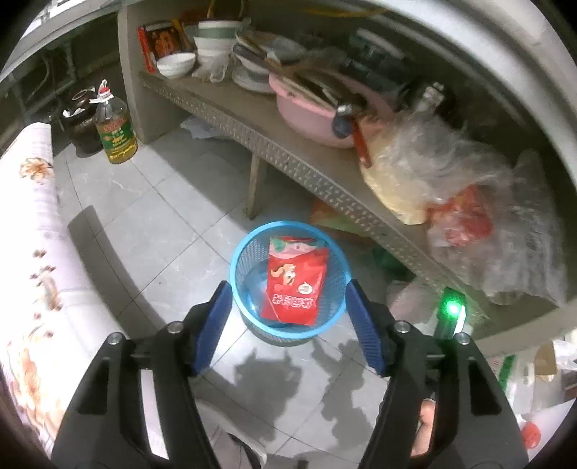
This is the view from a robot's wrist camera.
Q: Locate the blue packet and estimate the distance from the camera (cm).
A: Not in view.
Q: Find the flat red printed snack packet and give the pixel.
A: (296, 281)
